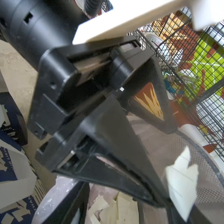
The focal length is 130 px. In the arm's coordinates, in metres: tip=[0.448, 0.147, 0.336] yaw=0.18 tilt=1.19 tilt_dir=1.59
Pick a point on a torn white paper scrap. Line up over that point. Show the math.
Torn white paper scrap: pixel (182, 186)
Where the gripper would land: (125, 183)
Error right in the image ≈ 0.022 m
Error up in the image ≈ -0.006 m
Image right, in the arm's axes = (cos(yaw), sin(yaw)) = (cos(0.18), sin(0.18)) = (0.984, 0.179)
Image up, in the arm's axes = (-sin(yaw), cos(yaw)) = (-0.179, 0.984)
Move = error right × image right + error up × image up = 0.022 × (0.984, 0.179) + (-0.006) × (-0.179, 0.984) = (0.023, -0.002) m
New position = tip + move = (0.448, 0.147) + (0.023, -0.002) = (0.471, 0.145) m
Length of the move = √(0.023² + (-0.002)²) = 0.023 m
Lined up before moving (within 0.02 m)? 0.023 ≥ 0.02, so no
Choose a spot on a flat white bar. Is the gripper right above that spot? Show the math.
Flat white bar: pixel (140, 17)
Where the gripper would land: (125, 183)
Error right in the image ≈ -0.027 m, after correcting for the viewing angle (in raw pixels, the point is right of the landing spot)
Error up in the image ≈ 0.050 m
Image right, in the arm's axes = (cos(yaw), sin(yaw)) = (cos(0.18), sin(0.18)) = (0.984, 0.179)
Image up, in the arm's axes = (-sin(yaw), cos(yaw)) = (-0.179, 0.984)
Move = error right × image right + error up × image up = -0.027 × (0.984, 0.179) + 0.050 × (-0.179, 0.984) = (-0.036, 0.044) m
New position = tip + move = (0.448, 0.147) + (-0.036, 0.044) = (0.412, 0.191) m
Length of the move = √((-0.036)² + 0.044²) = 0.057 m
Lined up (within 0.02 m)? 0.057 ≥ 0.02, so no
